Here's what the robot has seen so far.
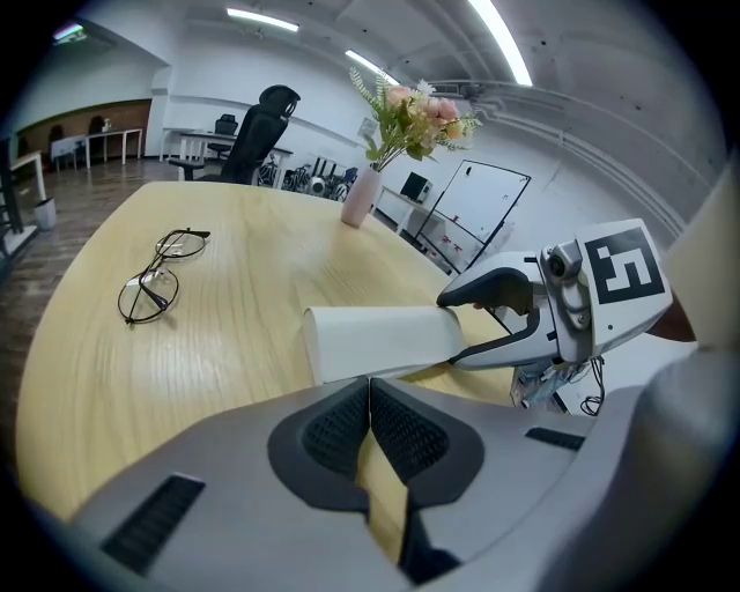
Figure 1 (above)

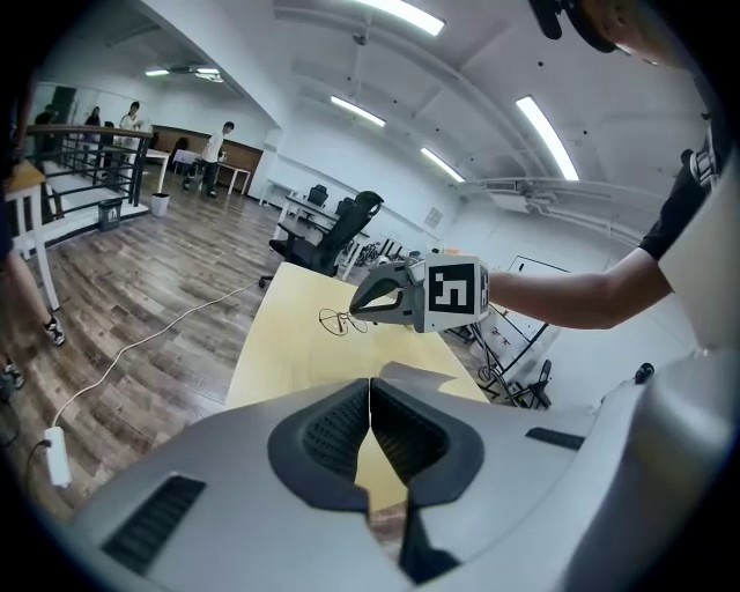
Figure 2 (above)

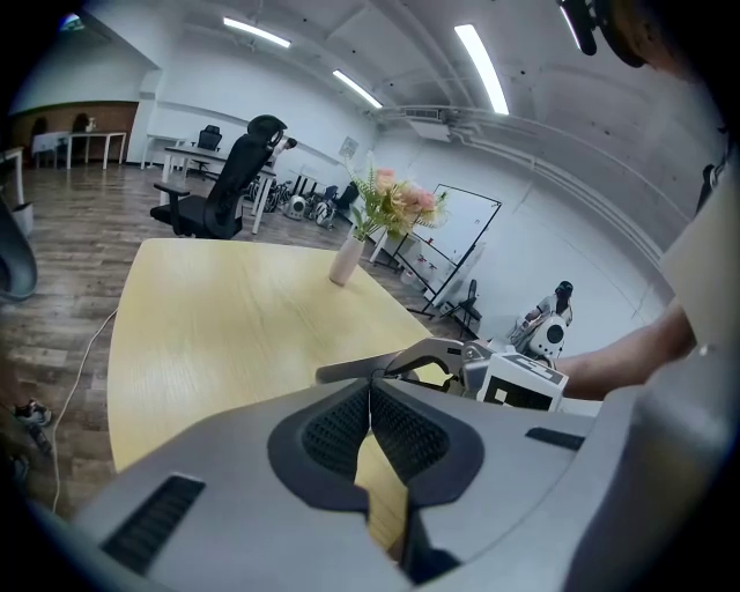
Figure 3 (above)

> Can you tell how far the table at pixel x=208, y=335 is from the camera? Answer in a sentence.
The image puts the table at pixel x=208, y=335 at a depth of 185 mm.
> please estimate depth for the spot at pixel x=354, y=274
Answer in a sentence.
Relative to the camera, the spot at pixel x=354, y=274 sits at a depth of 562 mm.
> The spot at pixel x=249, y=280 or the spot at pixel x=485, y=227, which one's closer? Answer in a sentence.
For the spot at pixel x=485, y=227 versus the spot at pixel x=249, y=280, closer to the camera is the spot at pixel x=249, y=280.
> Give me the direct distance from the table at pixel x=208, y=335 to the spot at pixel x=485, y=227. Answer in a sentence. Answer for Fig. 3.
The table at pixel x=208, y=335 and the spot at pixel x=485, y=227 sit about 2519 mm from each other.
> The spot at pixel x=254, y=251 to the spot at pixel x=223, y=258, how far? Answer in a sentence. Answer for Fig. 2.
The real-world distance between the spot at pixel x=254, y=251 and the spot at pixel x=223, y=258 is approximately 512 mm.
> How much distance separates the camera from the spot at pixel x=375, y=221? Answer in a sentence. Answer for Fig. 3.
The distance from the camera to the spot at pixel x=375, y=221 comes out to 346 mm.
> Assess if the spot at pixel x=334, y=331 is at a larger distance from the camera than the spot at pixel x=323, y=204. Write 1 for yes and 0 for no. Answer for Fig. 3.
0
